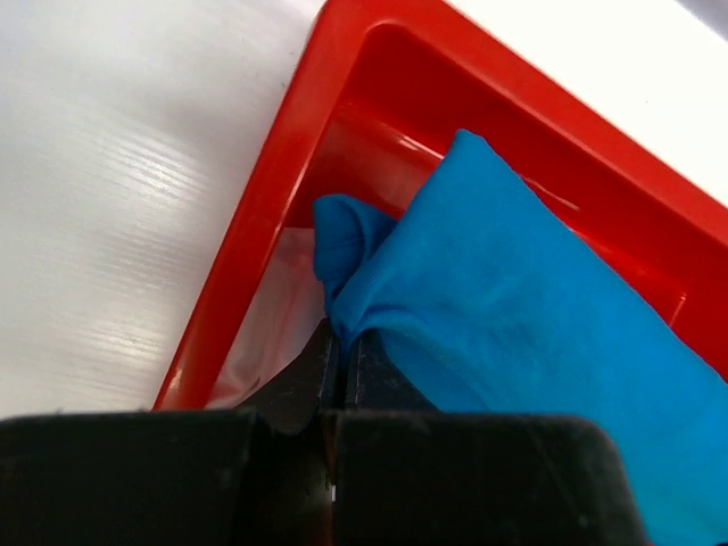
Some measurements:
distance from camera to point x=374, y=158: 20 centimeters
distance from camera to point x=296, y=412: 7 centimeters
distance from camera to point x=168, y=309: 19 centimeters
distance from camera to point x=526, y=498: 3 centimeters
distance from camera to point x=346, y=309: 12 centimeters
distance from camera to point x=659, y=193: 17 centimeters
